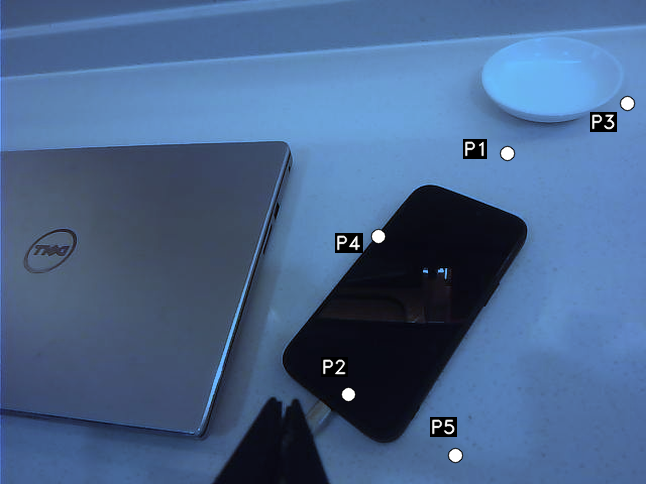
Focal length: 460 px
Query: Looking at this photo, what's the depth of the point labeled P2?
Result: 24.8 centimetres.
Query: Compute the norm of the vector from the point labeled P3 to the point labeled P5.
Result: 29.9 centimetres.
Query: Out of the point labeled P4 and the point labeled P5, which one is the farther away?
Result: The point labeled P4.
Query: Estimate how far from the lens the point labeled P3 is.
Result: 35.6 centimetres.
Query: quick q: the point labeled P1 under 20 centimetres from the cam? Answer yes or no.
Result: No.
